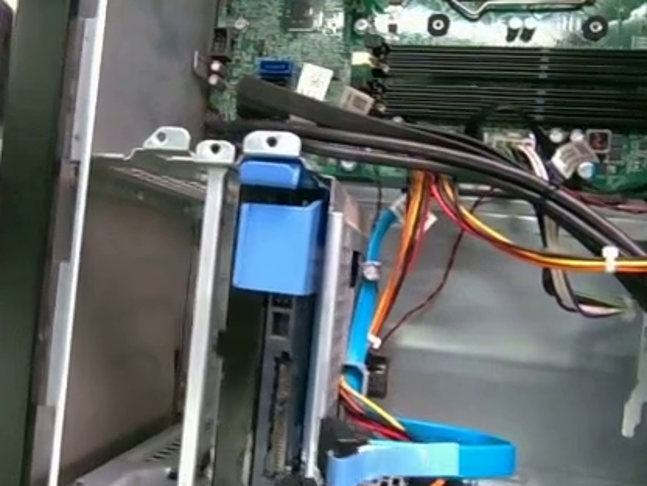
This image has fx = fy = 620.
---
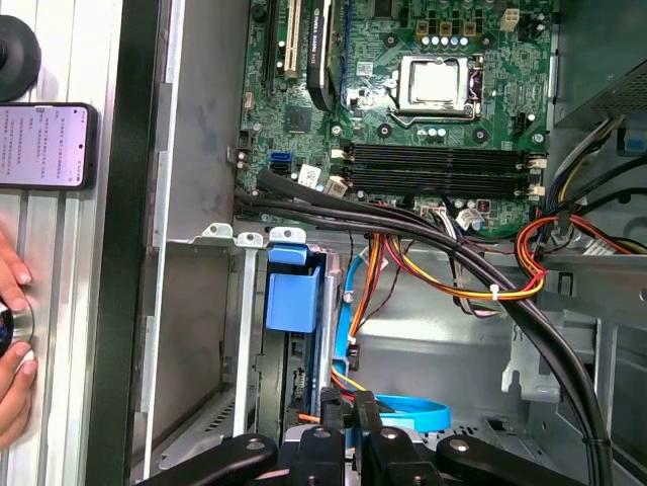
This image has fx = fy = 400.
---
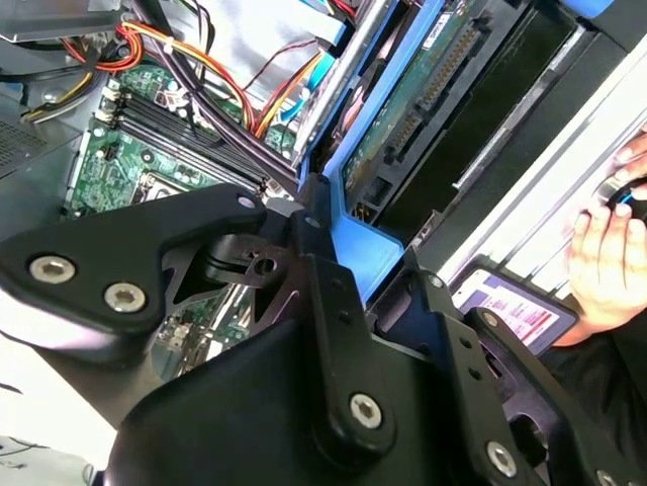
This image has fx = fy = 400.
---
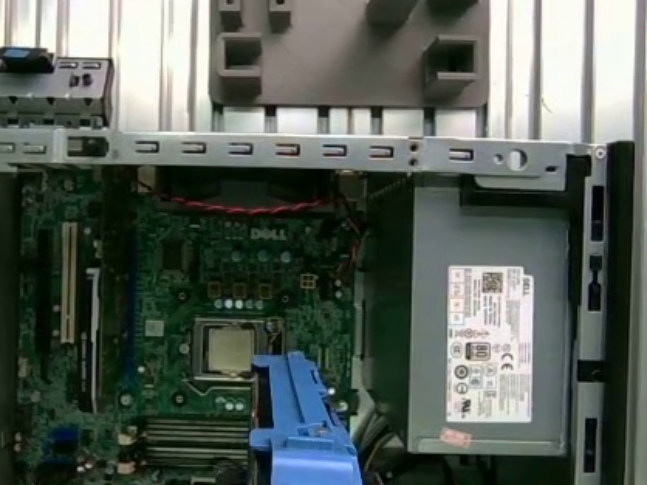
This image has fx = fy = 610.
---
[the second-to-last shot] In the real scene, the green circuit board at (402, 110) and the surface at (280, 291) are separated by 7.1 cm, point to point.
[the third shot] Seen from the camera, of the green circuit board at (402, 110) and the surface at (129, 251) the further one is the green circuit board at (402, 110).
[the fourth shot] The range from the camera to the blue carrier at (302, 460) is 12.3 cm.
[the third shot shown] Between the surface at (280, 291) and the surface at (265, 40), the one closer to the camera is the surface at (280, 291).
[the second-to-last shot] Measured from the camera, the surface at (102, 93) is 30.9 cm away.
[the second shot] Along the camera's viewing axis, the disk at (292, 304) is 18.5 cm out.
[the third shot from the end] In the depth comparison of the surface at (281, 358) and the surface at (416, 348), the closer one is the surface at (281, 358).
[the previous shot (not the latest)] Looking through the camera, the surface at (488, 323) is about 11.7 cm away.
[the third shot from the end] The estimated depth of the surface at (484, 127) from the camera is 31.4 cm.
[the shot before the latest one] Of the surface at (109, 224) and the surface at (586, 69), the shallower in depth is the surface at (109, 224).
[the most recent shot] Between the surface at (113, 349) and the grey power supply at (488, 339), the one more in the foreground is the grey power supply at (488, 339).
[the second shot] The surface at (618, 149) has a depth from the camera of 31.1 cm.
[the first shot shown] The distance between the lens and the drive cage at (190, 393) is 18.8 cm.
